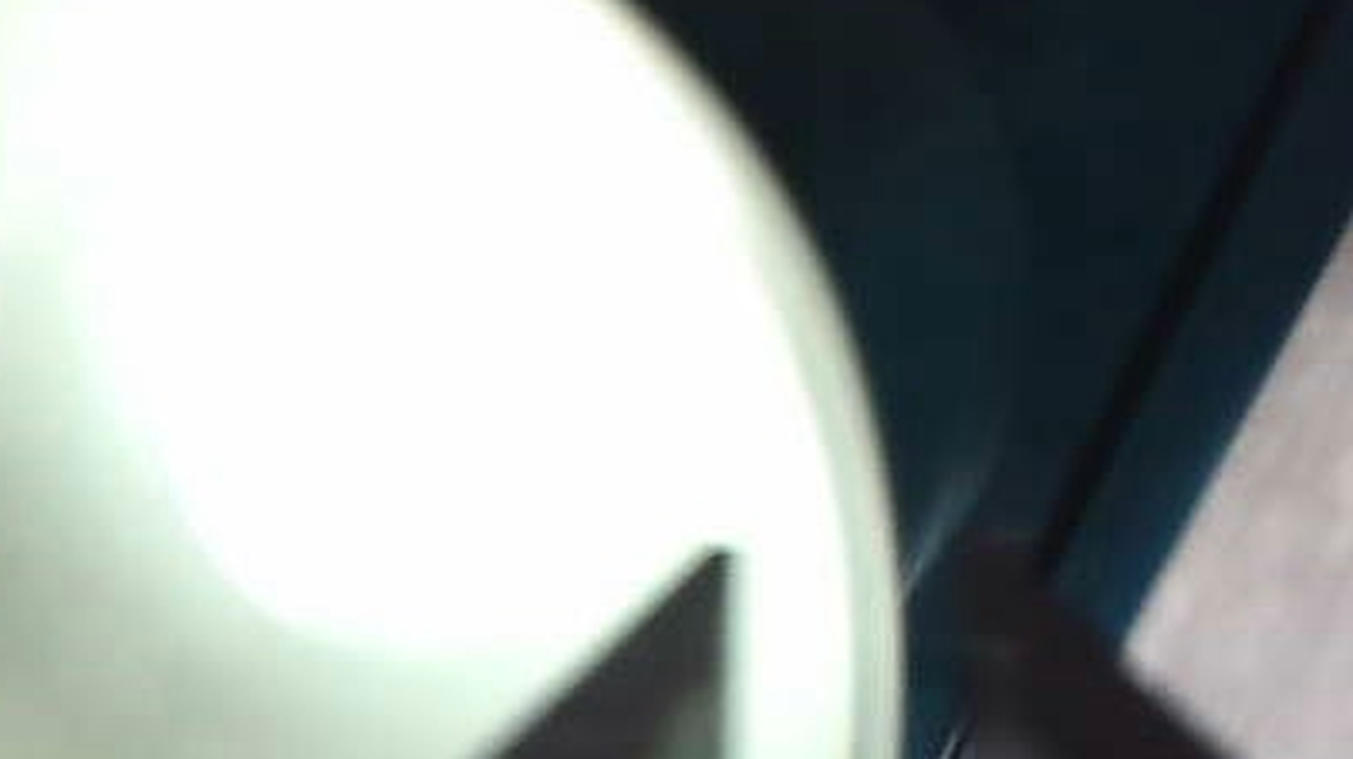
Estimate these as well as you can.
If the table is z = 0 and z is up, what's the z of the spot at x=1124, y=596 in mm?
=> It's 0 mm up.
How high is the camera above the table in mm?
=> It's 154 mm up.
